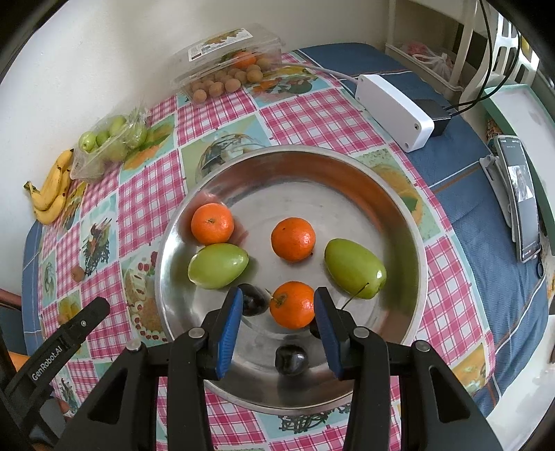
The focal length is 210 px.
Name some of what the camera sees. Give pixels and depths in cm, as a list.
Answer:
- orange (293, 305): 14.3 cm

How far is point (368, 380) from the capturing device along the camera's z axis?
0.159 ft

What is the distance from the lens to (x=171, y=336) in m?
0.152

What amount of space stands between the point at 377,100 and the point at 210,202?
231mm

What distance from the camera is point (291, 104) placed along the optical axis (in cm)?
24.8

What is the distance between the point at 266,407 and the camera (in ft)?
0.405

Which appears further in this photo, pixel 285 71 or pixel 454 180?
pixel 285 71

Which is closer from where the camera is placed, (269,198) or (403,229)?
(403,229)

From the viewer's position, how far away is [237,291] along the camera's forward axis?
0.110 m

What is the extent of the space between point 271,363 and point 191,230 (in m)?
0.139

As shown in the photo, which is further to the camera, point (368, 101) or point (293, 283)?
point (368, 101)

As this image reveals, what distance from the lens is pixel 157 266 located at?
0.174 m

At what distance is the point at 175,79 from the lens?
8.71 inches

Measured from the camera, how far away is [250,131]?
0.243 meters

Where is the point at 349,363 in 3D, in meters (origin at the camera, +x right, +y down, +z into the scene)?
(0.025, 0.043, 0.061)

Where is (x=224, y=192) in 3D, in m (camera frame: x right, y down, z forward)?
(-0.051, -0.046, 0.204)

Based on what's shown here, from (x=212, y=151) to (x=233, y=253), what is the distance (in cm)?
15.0

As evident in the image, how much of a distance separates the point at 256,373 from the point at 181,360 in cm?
12.4
